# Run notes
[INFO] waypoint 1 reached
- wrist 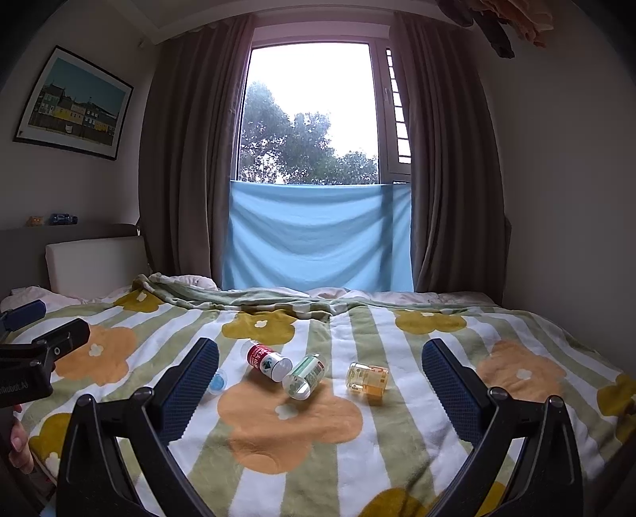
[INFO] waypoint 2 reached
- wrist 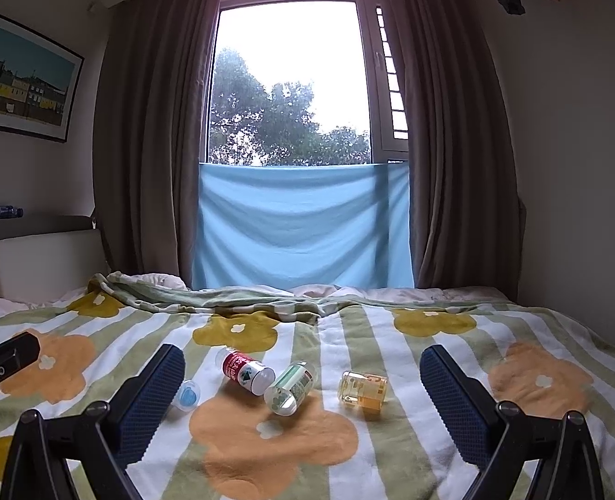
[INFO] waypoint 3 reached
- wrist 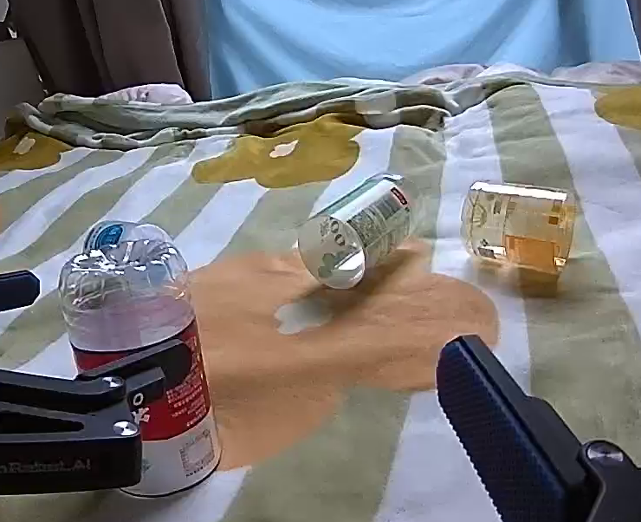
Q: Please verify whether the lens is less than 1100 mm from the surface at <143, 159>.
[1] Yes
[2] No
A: 1
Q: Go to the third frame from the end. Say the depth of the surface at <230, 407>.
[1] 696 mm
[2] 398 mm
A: 2
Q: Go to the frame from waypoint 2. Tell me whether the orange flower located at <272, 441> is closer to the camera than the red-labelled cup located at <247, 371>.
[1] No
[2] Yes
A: 2
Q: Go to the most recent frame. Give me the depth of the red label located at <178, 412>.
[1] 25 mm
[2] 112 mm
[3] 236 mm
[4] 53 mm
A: 3
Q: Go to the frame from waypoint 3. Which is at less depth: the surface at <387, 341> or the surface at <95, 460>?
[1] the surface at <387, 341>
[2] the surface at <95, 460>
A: 2
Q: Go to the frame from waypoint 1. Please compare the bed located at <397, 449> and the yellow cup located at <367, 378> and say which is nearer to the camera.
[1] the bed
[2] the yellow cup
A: 1
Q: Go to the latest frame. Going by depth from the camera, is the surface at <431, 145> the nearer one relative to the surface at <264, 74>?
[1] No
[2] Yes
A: 2
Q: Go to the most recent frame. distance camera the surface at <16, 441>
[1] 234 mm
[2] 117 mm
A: 2
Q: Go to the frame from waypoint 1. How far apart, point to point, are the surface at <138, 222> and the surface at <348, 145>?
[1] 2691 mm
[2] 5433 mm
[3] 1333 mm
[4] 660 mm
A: 3
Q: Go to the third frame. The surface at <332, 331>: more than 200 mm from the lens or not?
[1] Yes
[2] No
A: 1
